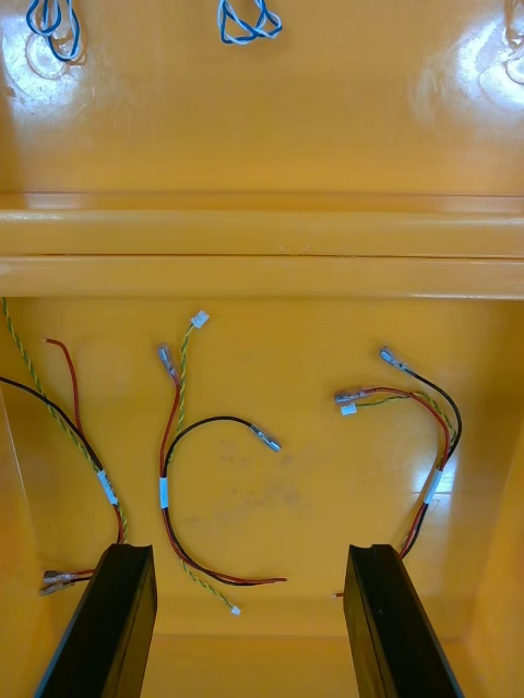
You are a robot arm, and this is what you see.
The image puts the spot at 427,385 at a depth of 23.9 cm.
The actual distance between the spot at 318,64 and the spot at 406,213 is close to 8.9 cm.
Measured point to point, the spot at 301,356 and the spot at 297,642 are 22.6 cm apart.
